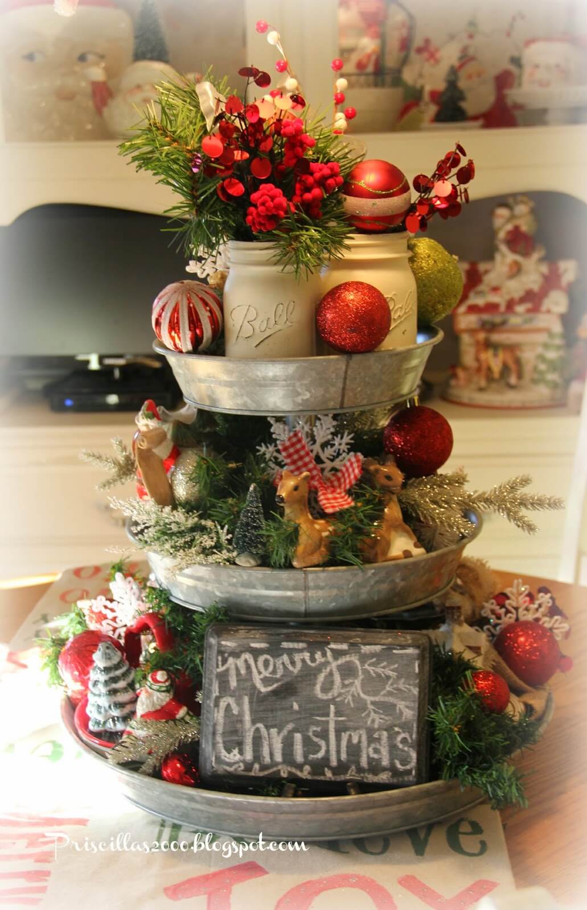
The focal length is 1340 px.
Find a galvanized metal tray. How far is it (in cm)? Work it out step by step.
Position in the image: (291, 811)
Opposite edges: (76, 741), (480, 800)
Size in the image = sqrt((480 - 76)^2 + (800 - 741)^2) = 408 px
Physical size ≈ 34.4 cm
Distance from the camera = focal length * physical size / size in the image = 1340 * 34.4 / 408 = 113.0 cm
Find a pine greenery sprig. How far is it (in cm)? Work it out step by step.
Position in the image: (229, 216)
Opposite edges: (136, 133), (345, 242)
Size in the image = sqrt((345 - 136)^2 + (242 - 133)^2) = 236 px
Physical size ≈ 19.8 cm
Distance from the camera = focal length * physical size / size in the image = 1340 * 19.8 / 236 = 112.4 cm
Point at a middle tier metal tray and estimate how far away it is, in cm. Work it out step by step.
Position in the image: (312, 586)
Opposite edges: (162, 586), (452, 578)
Size in the image = sqrt((452 - 162)^2 + (586 - 578)^2) = 290 px
Physical size ≈ 25.5 cm
Distance from the camera = focal length * physical size / size in the image = 1340 * 25.5 / 290 = 117.8 cm
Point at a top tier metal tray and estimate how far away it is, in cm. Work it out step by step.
Position in the image: (301, 379)
Opposite edges: (180, 387), (421, 373)
Size in the image = sqrt((421 - 180)^2 + (387 - 373)^2) = 241 px
Physical size ≈ 20.5 cm
Distance from the camera = focal length * physical size / size in the image = 1340 * 20.5 / 241 = 114.0 cm
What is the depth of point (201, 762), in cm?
115.3
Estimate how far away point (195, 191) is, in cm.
111.9
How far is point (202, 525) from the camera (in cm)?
121.3
